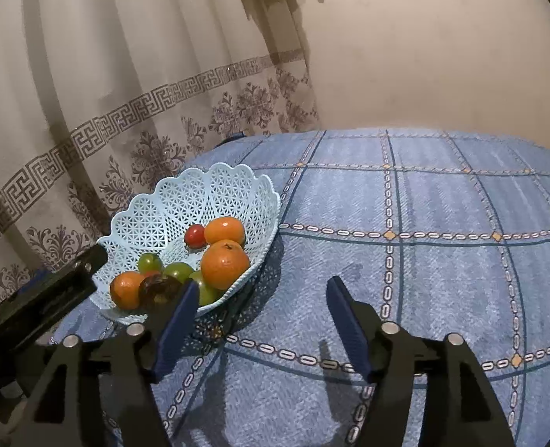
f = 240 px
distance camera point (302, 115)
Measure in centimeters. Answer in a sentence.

From where the picture was taken, point (302, 115) is about 101.8 cm away.

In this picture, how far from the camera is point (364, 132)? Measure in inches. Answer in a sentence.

The camera sees point (364, 132) at a depth of 16.3 in.

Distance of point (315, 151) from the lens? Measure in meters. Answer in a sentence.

Measured from the camera, point (315, 151) is 0.378 m away.

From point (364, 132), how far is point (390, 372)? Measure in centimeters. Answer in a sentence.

Measured in 3D, the distance from point (364, 132) to point (390, 372) is 44.4 cm.

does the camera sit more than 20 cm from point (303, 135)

yes

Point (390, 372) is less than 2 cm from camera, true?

no

